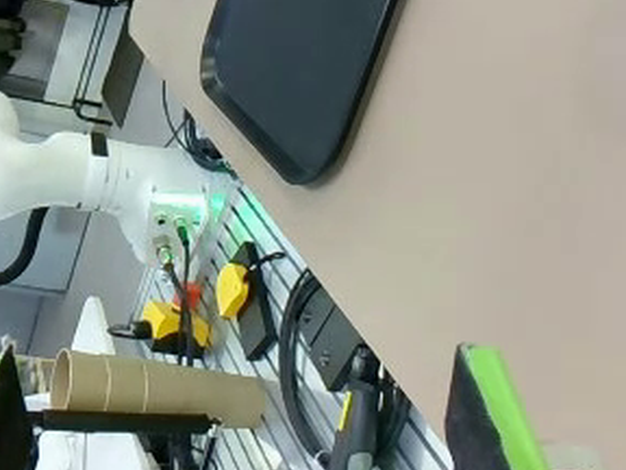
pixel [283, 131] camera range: 697 mm.
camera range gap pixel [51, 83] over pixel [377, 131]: 3917 mm.
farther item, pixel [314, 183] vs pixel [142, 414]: Pixel [142, 414].
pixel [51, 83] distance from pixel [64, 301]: 1385 mm.
